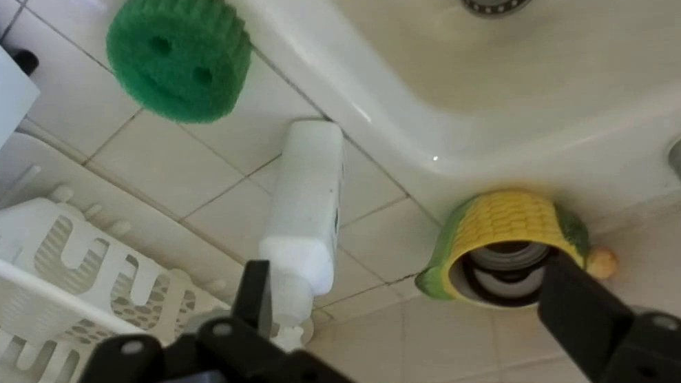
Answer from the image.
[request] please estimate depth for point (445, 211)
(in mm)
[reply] 487 millimetres
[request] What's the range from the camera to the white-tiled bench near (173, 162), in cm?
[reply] 47.1 centimetres
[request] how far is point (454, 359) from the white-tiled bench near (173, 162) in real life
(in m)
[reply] 0.340 metres
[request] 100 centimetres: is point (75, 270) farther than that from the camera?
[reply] Nope
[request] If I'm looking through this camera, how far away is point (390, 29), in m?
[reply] 0.500 metres
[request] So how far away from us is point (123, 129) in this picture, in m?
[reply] 0.446 metres
